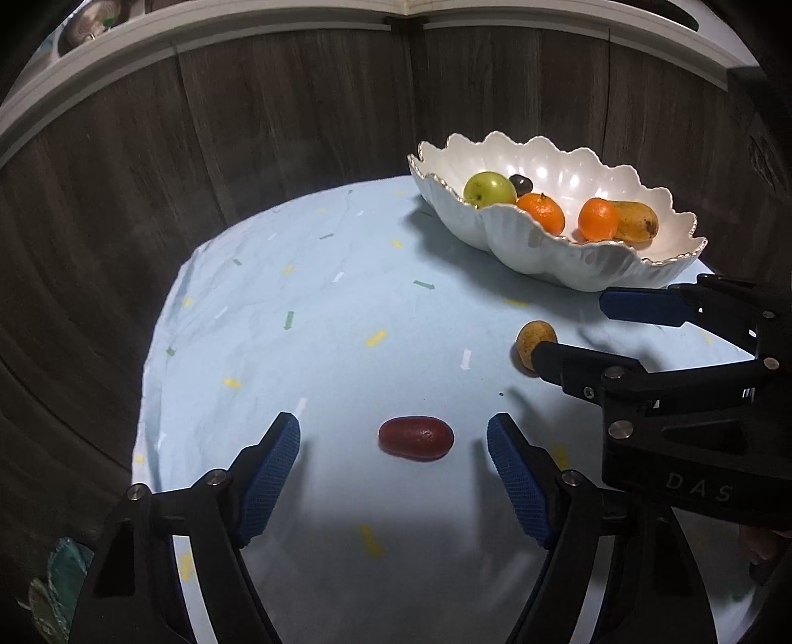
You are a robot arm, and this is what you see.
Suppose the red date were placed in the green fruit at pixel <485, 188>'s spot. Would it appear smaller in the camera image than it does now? yes
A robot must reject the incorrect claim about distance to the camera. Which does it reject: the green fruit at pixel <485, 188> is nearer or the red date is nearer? the green fruit is nearer
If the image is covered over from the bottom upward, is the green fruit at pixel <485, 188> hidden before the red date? no
